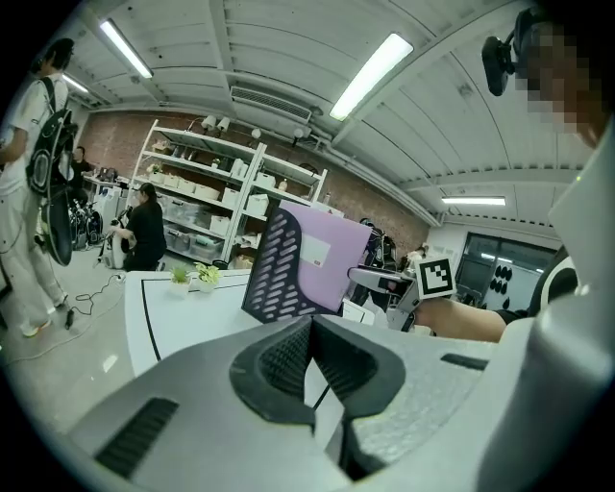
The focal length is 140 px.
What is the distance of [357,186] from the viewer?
302.4 centimetres

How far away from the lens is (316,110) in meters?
1.48

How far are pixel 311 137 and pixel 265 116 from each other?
0.93 m

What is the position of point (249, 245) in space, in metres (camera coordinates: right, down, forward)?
(-0.830, 0.016, 1.928)

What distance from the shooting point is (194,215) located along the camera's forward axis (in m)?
1.81

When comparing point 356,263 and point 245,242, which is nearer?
point 356,263

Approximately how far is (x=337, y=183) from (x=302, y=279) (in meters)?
2.98

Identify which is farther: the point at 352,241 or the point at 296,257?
the point at 296,257

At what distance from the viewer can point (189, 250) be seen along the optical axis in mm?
1809

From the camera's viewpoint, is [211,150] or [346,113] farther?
[211,150]

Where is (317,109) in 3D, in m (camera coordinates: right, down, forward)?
(0.106, -1.721, 1.445)

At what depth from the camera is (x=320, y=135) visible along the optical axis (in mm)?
2235

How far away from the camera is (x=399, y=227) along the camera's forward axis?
3.53 meters

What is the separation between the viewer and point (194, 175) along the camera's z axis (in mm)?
2133

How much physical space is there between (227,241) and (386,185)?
126.84 inches

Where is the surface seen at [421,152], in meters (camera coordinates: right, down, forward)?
(1.887, -1.554, 1.838)

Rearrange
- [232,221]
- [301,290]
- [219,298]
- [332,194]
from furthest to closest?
1. [332,194]
2. [232,221]
3. [219,298]
4. [301,290]

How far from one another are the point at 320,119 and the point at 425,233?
170.85 inches

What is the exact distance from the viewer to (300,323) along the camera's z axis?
0.09 m

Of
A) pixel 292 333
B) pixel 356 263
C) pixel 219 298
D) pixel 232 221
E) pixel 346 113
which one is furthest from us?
pixel 232 221

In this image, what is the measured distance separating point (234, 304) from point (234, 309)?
0.03 metres

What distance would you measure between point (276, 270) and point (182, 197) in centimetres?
256.1

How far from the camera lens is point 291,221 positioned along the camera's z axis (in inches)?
13.73
